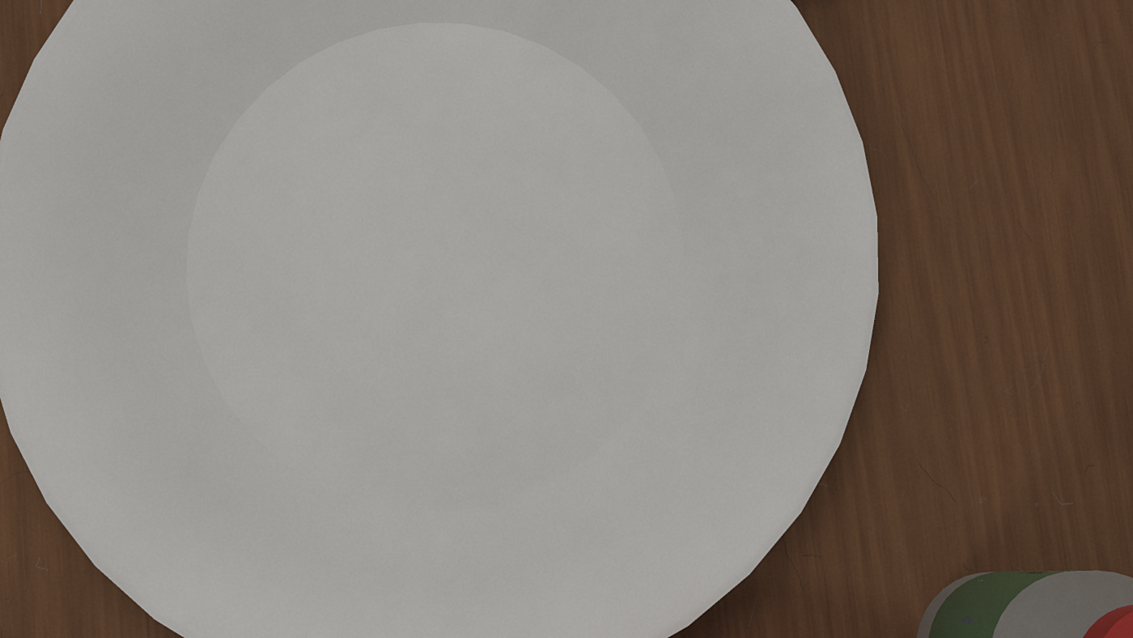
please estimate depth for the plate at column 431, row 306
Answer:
0.492 m
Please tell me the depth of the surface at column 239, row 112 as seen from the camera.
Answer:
0.500 m
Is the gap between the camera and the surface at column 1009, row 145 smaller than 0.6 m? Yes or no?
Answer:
Yes
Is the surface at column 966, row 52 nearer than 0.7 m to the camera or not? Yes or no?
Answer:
Yes
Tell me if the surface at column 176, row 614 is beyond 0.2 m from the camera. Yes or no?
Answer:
Yes
